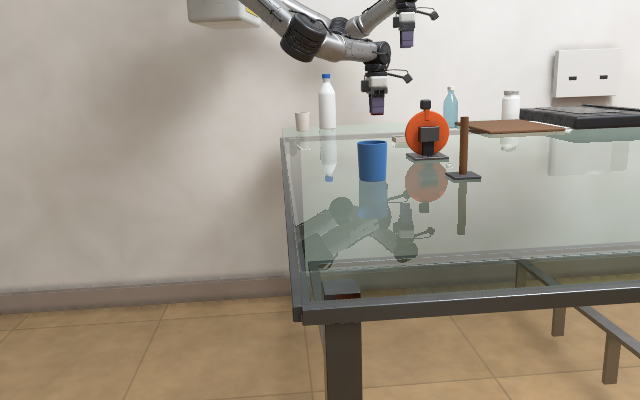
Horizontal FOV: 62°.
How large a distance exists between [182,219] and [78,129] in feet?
1.867

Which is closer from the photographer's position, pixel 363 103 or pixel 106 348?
pixel 106 348

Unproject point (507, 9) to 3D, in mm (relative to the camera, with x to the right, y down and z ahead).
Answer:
(797, -810, 2244)

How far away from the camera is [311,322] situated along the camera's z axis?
1.915 ft

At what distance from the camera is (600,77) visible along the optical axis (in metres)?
2.299

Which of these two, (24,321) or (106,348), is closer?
(106,348)

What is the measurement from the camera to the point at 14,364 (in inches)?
75.30

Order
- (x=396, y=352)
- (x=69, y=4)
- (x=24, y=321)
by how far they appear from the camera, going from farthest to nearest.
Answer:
1. (x=24, y=321)
2. (x=69, y=4)
3. (x=396, y=352)

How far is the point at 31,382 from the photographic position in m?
1.794

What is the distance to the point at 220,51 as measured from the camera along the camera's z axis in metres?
2.187

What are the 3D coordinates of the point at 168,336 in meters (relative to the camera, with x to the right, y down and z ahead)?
(-0.597, 0.538, 2.081)

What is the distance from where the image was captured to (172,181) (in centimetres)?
229.4

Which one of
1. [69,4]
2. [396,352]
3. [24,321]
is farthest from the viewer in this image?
[24,321]

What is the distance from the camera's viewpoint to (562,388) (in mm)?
1658

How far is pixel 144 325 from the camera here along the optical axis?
7.156ft

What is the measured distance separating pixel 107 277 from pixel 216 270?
0.484m

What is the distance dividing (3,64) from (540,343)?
2.351 m

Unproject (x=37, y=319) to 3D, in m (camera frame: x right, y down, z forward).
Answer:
(-1.216, 0.514, 2.271)

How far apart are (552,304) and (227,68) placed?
1854 mm

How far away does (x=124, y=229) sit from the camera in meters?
2.325

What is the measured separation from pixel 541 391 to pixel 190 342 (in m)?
1.249

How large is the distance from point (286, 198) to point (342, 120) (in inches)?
49.16

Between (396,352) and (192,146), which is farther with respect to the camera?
(192,146)
